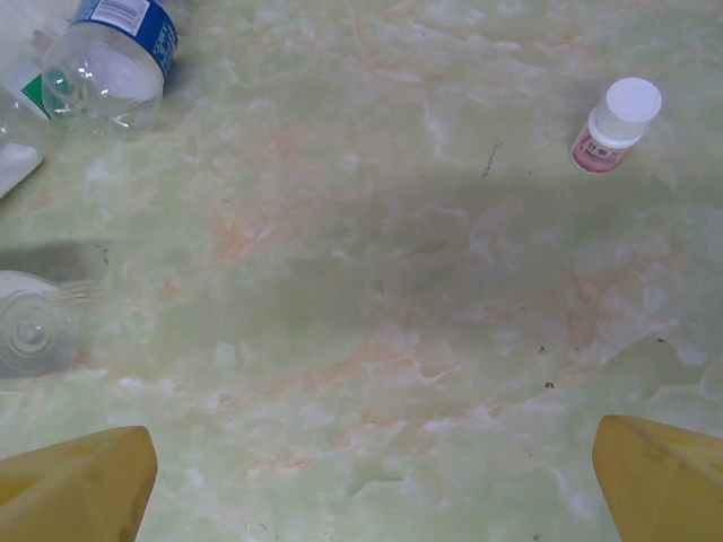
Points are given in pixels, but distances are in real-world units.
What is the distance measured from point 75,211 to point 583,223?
323 millimetres

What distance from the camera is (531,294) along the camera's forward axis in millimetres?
239

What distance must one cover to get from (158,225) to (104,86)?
9.4 centimetres

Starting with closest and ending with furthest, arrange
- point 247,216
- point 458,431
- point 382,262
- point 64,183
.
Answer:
point 458,431 → point 382,262 → point 247,216 → point 64,183

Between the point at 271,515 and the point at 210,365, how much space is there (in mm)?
87

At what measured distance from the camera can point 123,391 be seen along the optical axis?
0.253 m

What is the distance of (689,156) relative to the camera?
0.250 meters

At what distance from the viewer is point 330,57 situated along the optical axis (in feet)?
0.996

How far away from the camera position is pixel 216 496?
0.755 feet

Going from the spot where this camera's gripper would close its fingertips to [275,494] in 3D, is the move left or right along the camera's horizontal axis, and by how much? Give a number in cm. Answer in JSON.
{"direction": "left", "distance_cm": 4.8}

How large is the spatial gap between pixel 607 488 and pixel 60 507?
3.92 inches

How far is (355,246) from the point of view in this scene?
261 mm

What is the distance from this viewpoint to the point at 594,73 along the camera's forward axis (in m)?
0.273

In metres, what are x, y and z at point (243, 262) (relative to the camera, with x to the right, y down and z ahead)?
(-0.074, -0.006, 0.267)

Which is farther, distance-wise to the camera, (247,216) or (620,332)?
(247,216)

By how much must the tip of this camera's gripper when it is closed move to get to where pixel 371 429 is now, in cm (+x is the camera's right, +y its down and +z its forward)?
(0.2, 4.6, 13.7)

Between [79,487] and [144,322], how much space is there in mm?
210

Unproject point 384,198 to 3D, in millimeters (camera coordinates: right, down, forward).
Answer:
(12, -45, 267)

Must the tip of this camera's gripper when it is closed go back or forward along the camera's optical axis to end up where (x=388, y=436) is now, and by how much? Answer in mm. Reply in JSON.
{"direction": "forward", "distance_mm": 135}

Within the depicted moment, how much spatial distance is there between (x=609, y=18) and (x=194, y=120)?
284mm

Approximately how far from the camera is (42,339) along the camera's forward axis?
0.265 metres

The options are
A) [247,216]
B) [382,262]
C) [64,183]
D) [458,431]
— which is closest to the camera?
[458,431]

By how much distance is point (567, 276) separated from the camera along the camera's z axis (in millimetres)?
240

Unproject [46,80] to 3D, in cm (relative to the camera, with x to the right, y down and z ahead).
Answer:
(-20.6, -12.4, 28.2)

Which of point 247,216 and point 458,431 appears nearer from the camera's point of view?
point 458,431

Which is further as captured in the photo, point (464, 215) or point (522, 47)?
point (522, 47)

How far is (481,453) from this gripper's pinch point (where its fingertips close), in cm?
15.0
